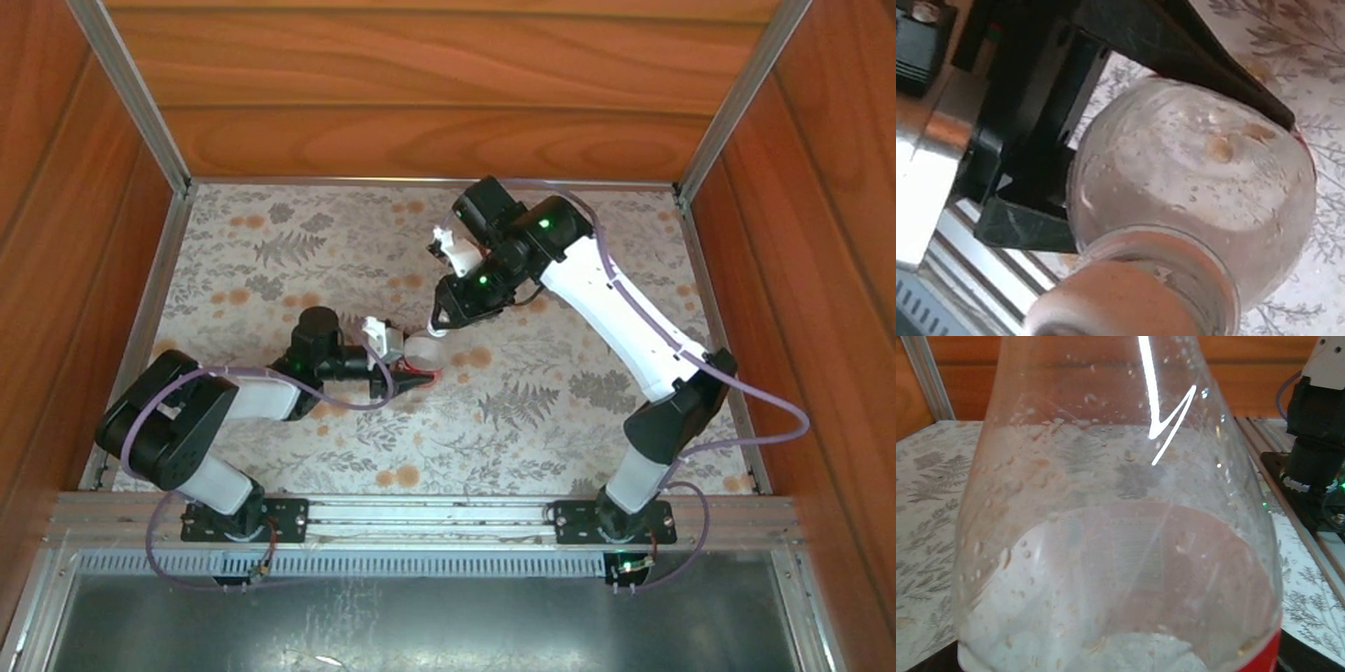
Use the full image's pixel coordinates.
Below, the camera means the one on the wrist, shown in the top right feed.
Taking depth into account, the bottle located at (1212, 181) and pixel (1325, 149) are 7.7 inches apart.
Of pixel (1251, 272) and pixel (1325, 149), the one with the larger depth is pixel (1325, 149).
Of the bottle located at (1212, 181) and pixel (1121, 10), nearest the camera position is the bottle located at (1212, 181).
Seen from the camera, pixel (1194, 58) lies at a depth of 6.6 inches.
